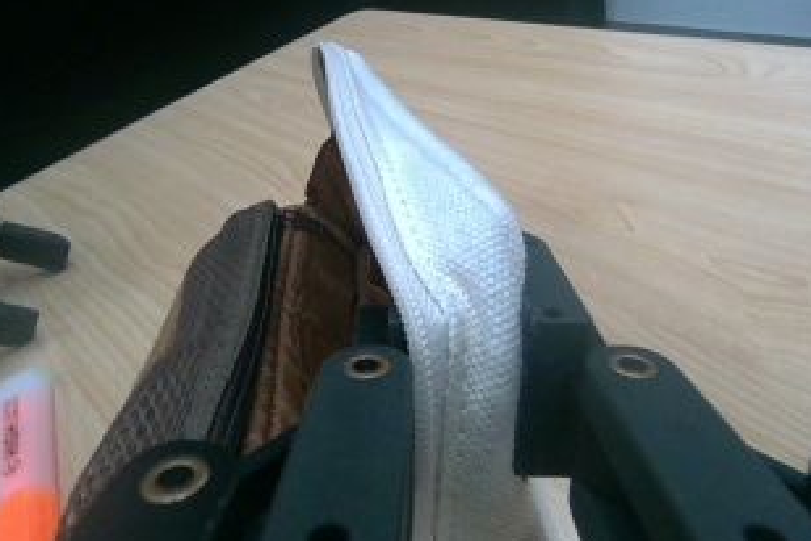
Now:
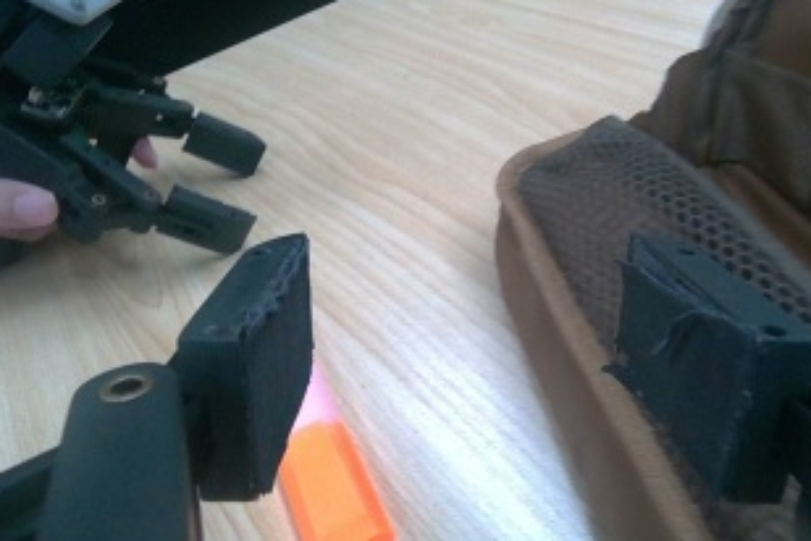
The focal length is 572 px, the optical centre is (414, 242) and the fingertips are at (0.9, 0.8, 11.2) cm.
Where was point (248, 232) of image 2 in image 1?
[34, 325]
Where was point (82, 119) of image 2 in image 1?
out of view
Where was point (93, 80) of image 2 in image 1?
out of view
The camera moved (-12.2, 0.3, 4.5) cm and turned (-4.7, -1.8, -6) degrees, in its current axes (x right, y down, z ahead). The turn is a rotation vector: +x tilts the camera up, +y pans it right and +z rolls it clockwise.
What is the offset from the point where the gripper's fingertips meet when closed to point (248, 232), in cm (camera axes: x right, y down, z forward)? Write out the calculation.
Same point in image 1: (34, 325)
Lens distortion: small
With the camera's turn undone = (34, 325) rotated by (4.7, 1.8, 6) degrees = (57, 238)
Parallax in x = 57 - 248 = -191 px
Pixels from centre = 57 - 414 = -357 px
Depth = (focal length * move right - pixels from centre * move ahead) / parallax = (572 * (-12.2) - (-357) * 4.5) / (-191) = (-6978.4 - (-1606.5)) / (-191) = -5371.9 / (-191) = 28.1 cm
Right of the camera = (x - centre x) * depth / focal length = (248 - 414) * 28.1 / 572 = -8.2 cm
Down from the camera = (y - centre y) * depth / focal length = (232 - 242) * 28.1 / 572 = -0.5 cm
Offset = (right, down, depth) - fingertips = (-8.2, -0.5, 28.1) - (0.9, 0.8, 11.2) = (-9.1, -1.3, 16.9) cm
Is that point where the fingertips would close? no
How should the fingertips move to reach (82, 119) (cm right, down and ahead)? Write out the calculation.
Same point in image 1: out of view, so can't triangulate
Depth by eye: about 26.7 cm
Right of the camera: about -15.7 cm
Down from the camera: about -5.8 cm
Offset = (right, down, depth) - fingertips = (-15.7, -5.8, 26.7) - (0.9, 0.8, 11.2) = (-16.6, -6.6, 15.5) cm
Is that point where the fingertips would close? no
